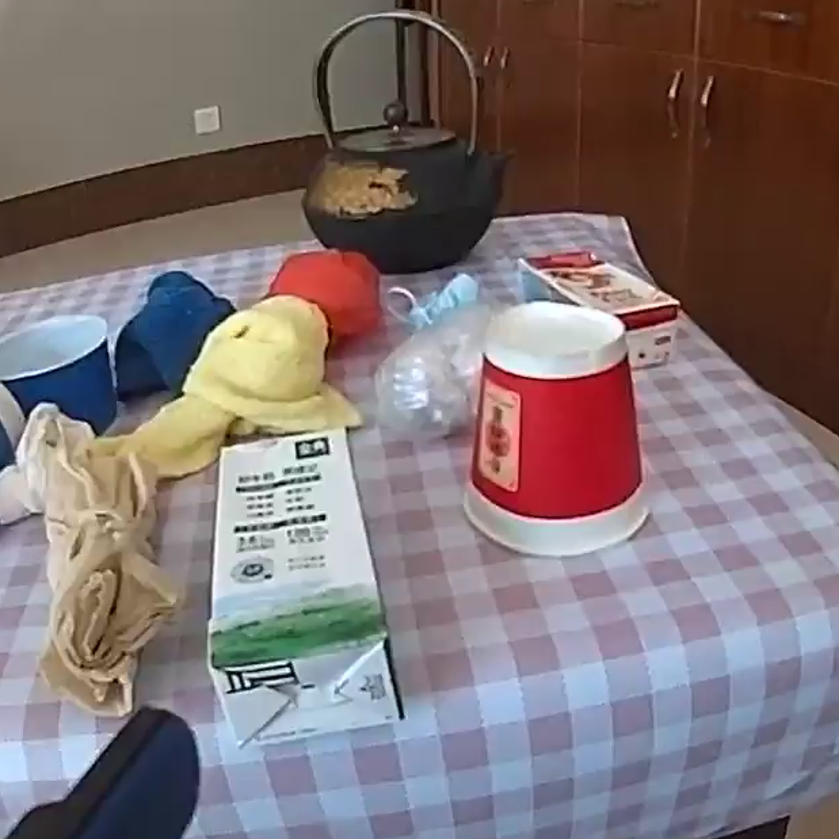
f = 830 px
Q: Across the image, toward the iron teapot, which way does the red-white box at (x=572, y=274) need to go? Left or right?
A) right B) left
A: B
Q: Looking through the camera, how would the iron teapot at (x=407, y=194) have to move, left/right, up/down and forward/back, to end up at the red paper cup at (x=557, y=469)?
A) 10 cm to the left, then 19 cm down, then 23 cm back B) 10 cm to the right, then 19 cm up, then 23 cm back C) 10 cm to the left, then 19 cm up, then 23 cm back D) 10 cm to the right, then 19 cm down, then 23 cm back
A: D
Q: In this gripper camera view, is the red paper cup too wide to fit between fingers that open to 12 cm?
A) Yes B) No
A: B
Q: Would carrying the red-white box at (x=572, y=274) to the red paper cup move it farther from the camera or closer to the camera?
A) closer B) farther
A: A
Q: Select up or down. In the frame, which way is the red-white box at (x=572, y=274) from the red paper cup?
A) down B) up
A: B
